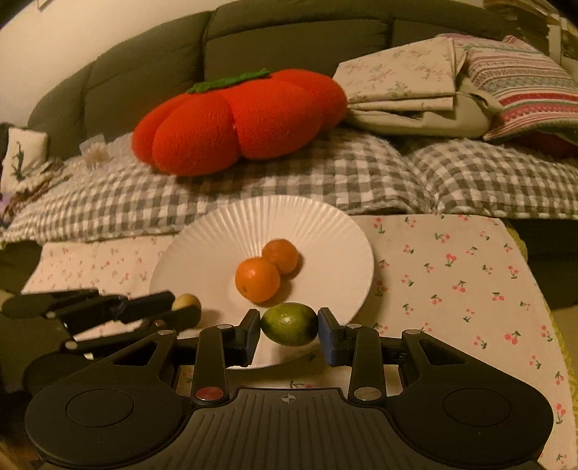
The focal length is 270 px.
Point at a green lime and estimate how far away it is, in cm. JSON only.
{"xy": [289, 324], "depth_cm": 13.0}
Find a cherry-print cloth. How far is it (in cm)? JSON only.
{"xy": [452, 282], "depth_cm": 23.3}
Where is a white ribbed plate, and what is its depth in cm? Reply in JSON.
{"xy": [224, 246], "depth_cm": 29.7}
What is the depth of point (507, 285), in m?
0.207
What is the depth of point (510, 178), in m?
0.290
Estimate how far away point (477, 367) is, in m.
0.058
